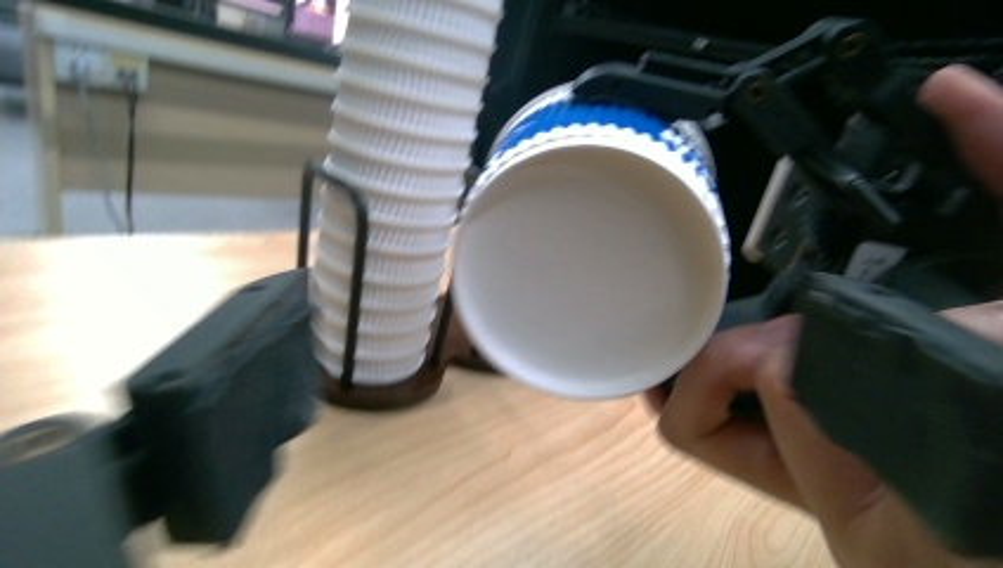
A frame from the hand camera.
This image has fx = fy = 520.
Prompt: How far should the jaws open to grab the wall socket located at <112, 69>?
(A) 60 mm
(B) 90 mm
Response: B

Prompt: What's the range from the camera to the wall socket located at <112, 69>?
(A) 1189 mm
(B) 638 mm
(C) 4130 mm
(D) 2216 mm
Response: A

